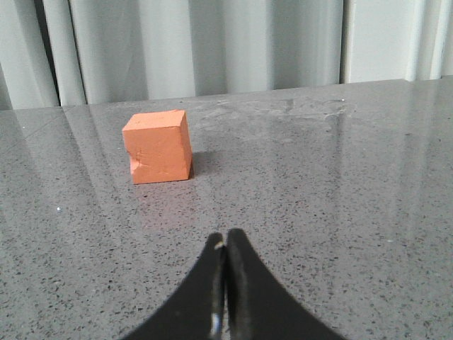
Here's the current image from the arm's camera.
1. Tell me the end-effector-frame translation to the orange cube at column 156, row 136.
7.3 centimeters to the left, 2.9 centimeters down, 24.0 centimeters forward
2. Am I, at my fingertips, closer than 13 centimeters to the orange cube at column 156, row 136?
no
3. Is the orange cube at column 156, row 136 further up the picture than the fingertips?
yes
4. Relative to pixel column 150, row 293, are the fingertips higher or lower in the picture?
higher
